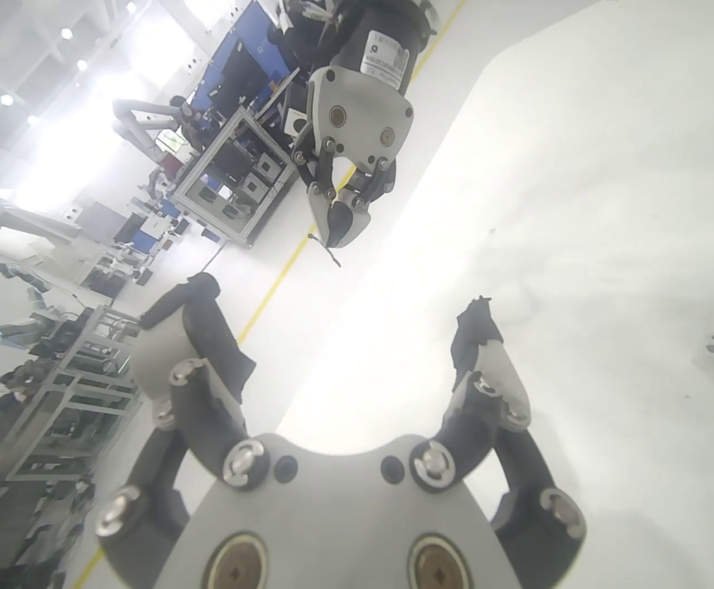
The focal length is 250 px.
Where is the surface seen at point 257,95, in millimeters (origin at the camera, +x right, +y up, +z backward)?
(-944, 2161, -2733)

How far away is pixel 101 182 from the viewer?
4.716 metres

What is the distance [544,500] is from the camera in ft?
0.213

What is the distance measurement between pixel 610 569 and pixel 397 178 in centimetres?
197.4

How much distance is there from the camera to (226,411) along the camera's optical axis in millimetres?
76

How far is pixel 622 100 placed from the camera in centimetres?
32.0

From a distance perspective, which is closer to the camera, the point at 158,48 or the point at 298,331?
the point at 298,331

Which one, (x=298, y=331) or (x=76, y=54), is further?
(x=76, y=54)

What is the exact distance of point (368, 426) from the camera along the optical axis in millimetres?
324

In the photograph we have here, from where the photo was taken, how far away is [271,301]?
2148 mm

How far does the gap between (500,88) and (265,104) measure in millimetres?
3102

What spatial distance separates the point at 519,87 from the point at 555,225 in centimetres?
33.8

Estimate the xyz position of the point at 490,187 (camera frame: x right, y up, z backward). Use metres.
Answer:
(0.229, 0.164, -0.388)

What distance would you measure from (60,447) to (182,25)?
637.1 cm

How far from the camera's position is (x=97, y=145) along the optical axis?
185.49 inches

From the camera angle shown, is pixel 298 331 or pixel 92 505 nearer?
pixel 298 331

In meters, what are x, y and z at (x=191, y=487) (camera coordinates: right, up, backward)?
(-0.982, -1.253, -1.604)

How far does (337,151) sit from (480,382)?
17.4 centimetres

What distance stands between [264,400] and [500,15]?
3455mm

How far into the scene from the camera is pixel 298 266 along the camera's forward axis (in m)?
2.148

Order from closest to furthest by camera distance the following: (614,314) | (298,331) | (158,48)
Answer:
(614,314), (298,331), (158,48)

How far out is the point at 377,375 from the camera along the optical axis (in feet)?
1.160

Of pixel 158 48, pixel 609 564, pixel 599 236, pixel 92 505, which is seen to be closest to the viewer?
pixel 609 564
